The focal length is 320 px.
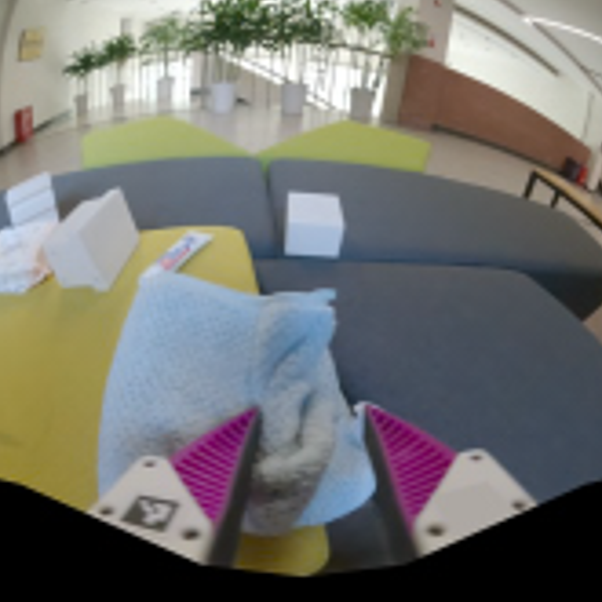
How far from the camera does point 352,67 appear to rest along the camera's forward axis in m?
3.74

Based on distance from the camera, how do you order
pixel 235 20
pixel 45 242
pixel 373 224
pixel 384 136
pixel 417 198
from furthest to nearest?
pixel 235 20, pixel 384 136, pixel 417 198, pixel 373 224, pixel 45 242

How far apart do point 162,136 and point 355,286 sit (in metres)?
0.97

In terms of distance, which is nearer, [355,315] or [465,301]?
[355,315]

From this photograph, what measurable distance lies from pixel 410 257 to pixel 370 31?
4.16 meters

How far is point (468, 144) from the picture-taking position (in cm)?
401.3

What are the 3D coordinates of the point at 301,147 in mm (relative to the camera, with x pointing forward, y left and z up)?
(944, 1, 491)

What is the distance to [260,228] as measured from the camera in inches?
20.91

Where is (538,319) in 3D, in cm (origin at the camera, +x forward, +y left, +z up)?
(42.0, -39.3, -3.5)

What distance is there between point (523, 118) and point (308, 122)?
424.3 centimetres

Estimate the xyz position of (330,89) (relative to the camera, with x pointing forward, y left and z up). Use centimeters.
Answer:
(401.6, -43.5, 316.5)

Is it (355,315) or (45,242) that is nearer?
(45,242)

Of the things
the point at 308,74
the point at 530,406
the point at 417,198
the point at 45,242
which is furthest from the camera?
the point at 308,74

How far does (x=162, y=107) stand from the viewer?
4.04m

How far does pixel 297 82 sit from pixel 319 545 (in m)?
4.21

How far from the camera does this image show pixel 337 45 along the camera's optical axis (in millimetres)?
3092

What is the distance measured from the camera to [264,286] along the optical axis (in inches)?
15.96

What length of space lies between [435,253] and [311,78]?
461.6 cm

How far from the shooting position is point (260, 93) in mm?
4021

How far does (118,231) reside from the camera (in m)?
0.33

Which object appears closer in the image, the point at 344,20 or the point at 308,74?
the point at 344,20

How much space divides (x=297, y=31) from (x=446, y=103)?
2.55 m

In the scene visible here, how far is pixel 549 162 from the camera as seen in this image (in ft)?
15.04
